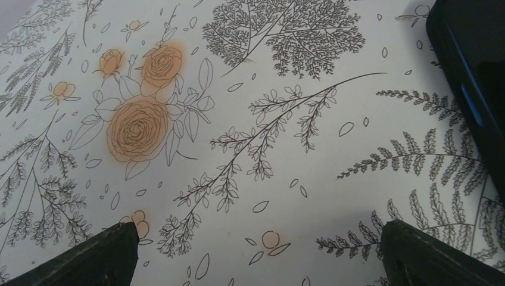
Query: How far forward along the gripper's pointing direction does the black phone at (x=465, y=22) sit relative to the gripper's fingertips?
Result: 0.047 m
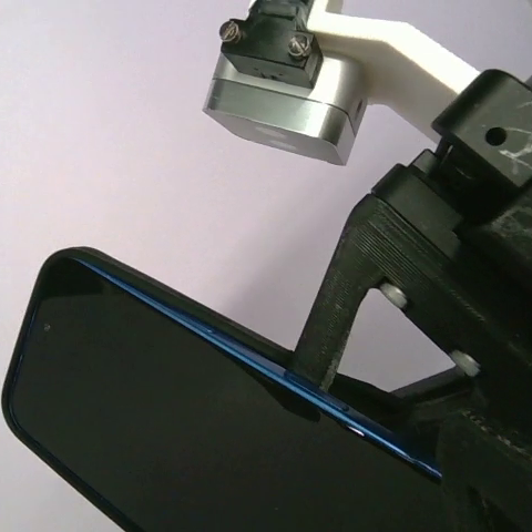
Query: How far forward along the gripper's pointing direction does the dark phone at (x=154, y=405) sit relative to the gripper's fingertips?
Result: 0.043 m
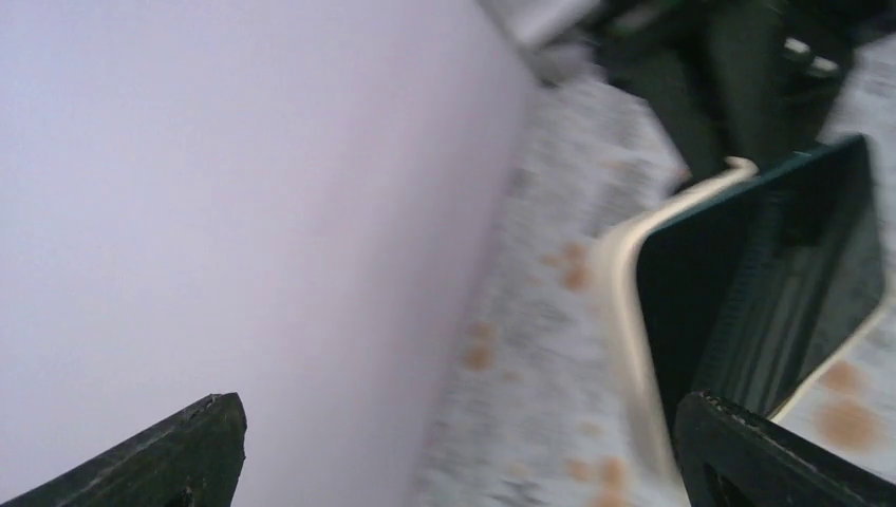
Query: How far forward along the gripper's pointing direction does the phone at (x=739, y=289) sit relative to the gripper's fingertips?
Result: 0.048 m
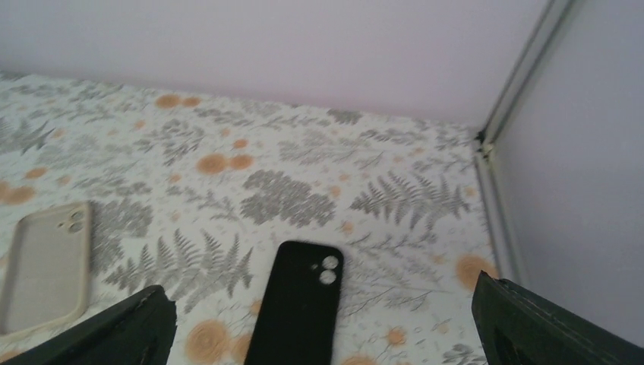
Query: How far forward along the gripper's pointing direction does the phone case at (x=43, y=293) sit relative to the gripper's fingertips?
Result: 0.174 m
